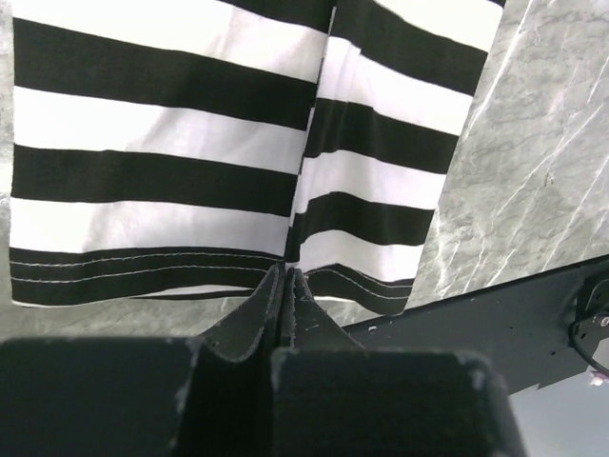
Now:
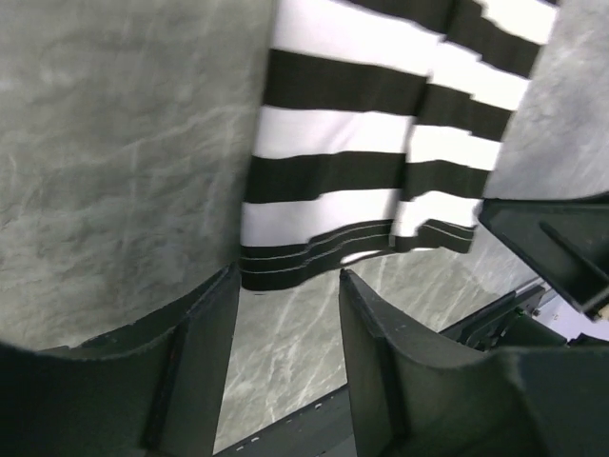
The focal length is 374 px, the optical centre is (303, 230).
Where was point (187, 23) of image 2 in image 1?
out of view
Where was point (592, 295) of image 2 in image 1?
out of view
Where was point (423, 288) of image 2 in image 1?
[510, 193]
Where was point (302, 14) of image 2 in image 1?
out of view
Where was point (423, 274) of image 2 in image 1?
[507, 170]
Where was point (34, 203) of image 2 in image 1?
out of view
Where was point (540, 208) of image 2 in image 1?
out of view
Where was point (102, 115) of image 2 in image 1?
out of view
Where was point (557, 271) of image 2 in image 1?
out of view
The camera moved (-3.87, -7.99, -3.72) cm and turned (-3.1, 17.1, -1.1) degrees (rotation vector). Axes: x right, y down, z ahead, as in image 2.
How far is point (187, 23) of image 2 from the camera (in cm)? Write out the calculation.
Same point in image 1: out of view, so can't triangulate
Depth: about 11.2 cm
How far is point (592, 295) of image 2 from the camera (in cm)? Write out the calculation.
Same point in image 1: out of view, so can't triangulate
Depth: about 21.4 cm
